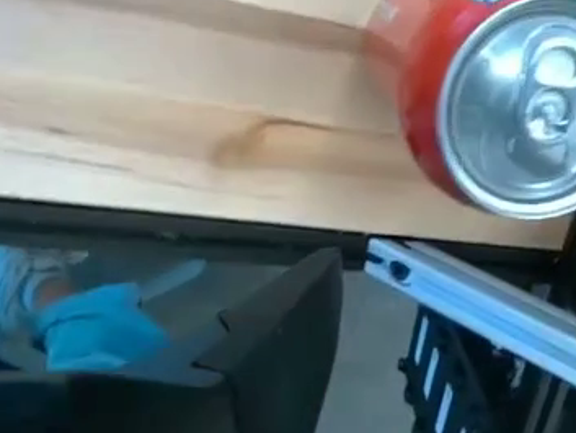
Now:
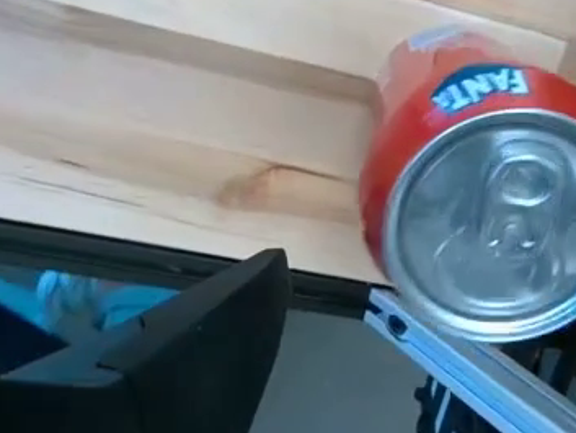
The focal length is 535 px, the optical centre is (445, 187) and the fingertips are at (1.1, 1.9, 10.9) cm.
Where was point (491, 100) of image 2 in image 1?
out of view
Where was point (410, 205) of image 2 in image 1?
[453, 95]
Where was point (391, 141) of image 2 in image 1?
[428, 41]
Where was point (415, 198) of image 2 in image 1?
[457, 89]
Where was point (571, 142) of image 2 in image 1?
out of view
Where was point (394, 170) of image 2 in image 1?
[443, 62]
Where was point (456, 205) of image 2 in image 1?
[498, 93]
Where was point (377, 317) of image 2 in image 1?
[378, 266]
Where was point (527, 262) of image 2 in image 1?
[561, 143]
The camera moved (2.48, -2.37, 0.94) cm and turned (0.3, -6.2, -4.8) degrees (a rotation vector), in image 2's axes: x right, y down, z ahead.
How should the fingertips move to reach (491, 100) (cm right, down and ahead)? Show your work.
Same point in image 1: out of view, so can't triangulate
Depth: about 10.8 cm
Right of the camera = (x - centre x) * depth / focal length = (491 - 445) * 10.8 / 535 = 0.9 cm
Down from the camera = (y - centre y) * depth / focal length = (100 - 187) * 10.8 / 535 = -1.8 cm
Offset = (right, down, depth) - fingertips = (0.9, -1.8, 10.8) - (1.1, 1.9, 10.9) = (-0.2, -3.7, -0.1) cm
Would closing now pinch that exact spot? no
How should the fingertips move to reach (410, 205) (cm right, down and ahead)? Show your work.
Same point in image 1: (453, 95)
Lens distortion: small
Without the rotation = (453, 95) rotated by (-0.3, 6.2, 4.8) degrees = (519, 101)
Disparity in x = 519 - 410 = 109 px
Pixels from centre = 519 - 445 = 74 px
Depth = (focal length * move right - pixels from centre * move ahead) / disparity = (535 * 2.48 - 74 * 0.94) / 109 = (1326.8 - 69.56) / 109 = 1257.24 / 109 = 11.5 cm
Right of the camera = (x - centre x) * depth / focal length = (410 - 445) * 11.5 / 535 = -0.8 cm
Down from the camera = (y - centre y) * depth / focal length = (205 - 187) * 11.5 / 535 = 0.4 cm
Offset = (right, down, depth) - fingertips = (-0.8, 0.4, 11.5) - (1.1, 1.9, 10.9) = (-1.9, -1.5, 0.6) cm
Would closing now pinch that exact spot? maybe
